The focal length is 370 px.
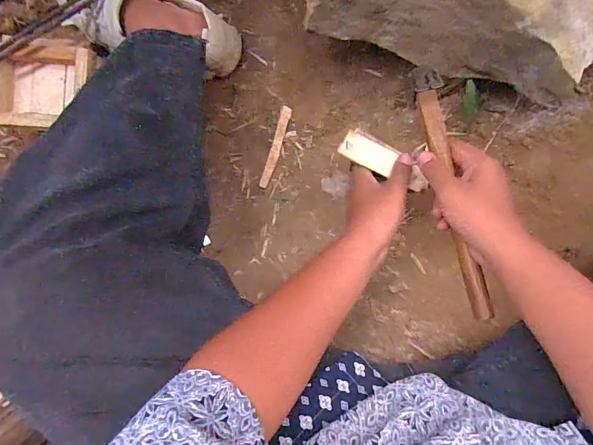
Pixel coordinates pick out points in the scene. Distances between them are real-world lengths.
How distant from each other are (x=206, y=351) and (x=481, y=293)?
0.277 meters

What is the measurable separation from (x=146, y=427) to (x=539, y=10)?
519mm

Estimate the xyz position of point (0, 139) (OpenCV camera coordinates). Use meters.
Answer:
(-0.530, -0.149, 0.667)

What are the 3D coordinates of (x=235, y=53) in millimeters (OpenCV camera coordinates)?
(-95, -264, 583)

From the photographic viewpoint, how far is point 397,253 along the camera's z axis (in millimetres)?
588

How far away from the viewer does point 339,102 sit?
1.954 feet

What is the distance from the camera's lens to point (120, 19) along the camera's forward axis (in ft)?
1.679

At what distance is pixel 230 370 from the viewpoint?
290 millimetres

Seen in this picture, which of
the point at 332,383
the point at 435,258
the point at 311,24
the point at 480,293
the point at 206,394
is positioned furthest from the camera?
the point at 435,258

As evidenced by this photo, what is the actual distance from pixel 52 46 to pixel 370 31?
49.5 cm

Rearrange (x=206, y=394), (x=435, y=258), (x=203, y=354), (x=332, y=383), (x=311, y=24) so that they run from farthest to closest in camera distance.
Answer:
(x=435, y=258) > (x=311, y=24) > (x=332, y=383) > (x=203, y=354) > (x=206, y=394)

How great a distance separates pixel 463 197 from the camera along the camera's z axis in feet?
1.195

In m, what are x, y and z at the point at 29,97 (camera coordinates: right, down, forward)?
(-0.421, -0.197, 0.589)

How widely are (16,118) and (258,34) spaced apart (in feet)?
1.318

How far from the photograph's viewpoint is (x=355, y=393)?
1.111ft

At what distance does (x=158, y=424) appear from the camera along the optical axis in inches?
9.14

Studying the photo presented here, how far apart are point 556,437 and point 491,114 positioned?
40.6 centimetres

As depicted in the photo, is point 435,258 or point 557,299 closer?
point 557,299

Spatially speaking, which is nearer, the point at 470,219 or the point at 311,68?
the point at 470,219

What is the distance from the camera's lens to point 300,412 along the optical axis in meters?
0.325

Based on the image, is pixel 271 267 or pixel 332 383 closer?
pixel 332 383

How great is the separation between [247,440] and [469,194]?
0.288 metres

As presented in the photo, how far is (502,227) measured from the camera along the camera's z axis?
34.4cm
